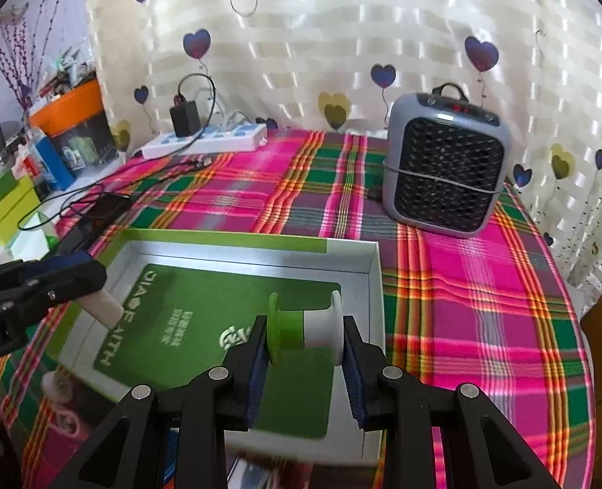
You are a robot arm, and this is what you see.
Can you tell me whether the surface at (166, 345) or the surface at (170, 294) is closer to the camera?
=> surface at (166, 345)
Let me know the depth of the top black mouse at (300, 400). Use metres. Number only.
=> Not in the image
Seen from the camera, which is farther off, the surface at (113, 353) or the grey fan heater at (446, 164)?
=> grey fan heater at (446, 164)
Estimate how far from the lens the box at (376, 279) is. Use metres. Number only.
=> 0.170
